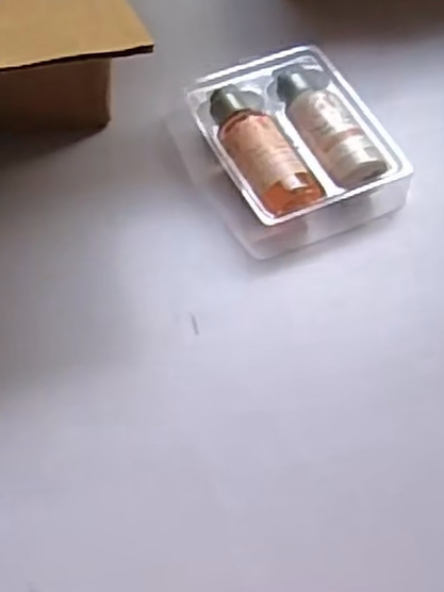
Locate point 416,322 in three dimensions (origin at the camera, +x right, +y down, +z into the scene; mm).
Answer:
(89, 12, 380)

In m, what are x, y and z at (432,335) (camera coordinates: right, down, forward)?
(0.095, 0.018, 0.376)

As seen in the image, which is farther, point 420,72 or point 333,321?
point 420,72

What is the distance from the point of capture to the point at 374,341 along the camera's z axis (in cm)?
37.2

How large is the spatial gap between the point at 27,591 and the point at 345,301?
186mm

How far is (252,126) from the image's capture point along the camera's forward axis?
39.4 centimetres

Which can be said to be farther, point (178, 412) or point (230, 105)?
point (230, 105)

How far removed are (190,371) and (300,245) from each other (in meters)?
0.090

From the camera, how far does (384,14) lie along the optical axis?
49.7cm

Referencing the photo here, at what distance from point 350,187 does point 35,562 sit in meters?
0.220

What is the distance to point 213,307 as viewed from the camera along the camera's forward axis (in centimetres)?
37.5

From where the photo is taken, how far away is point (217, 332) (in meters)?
0.369

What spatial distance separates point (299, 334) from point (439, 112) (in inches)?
6.95

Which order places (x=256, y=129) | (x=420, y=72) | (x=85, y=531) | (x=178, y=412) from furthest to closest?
(x=420, y=72), (x=256, y=129), (x=178, y=412), (x=85, y=531)

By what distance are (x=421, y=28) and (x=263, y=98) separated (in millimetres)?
144

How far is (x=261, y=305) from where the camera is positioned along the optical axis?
0.377m

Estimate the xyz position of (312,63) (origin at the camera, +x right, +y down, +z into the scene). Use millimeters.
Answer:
(48, -123, 430)

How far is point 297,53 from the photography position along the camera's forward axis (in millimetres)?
428

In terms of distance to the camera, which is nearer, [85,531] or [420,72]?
[85,531]

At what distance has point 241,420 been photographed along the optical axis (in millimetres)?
349

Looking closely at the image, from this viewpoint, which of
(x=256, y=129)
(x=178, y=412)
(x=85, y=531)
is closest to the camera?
(x=85, y=531)

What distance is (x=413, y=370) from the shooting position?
0.366m

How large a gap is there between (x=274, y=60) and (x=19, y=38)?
180mm
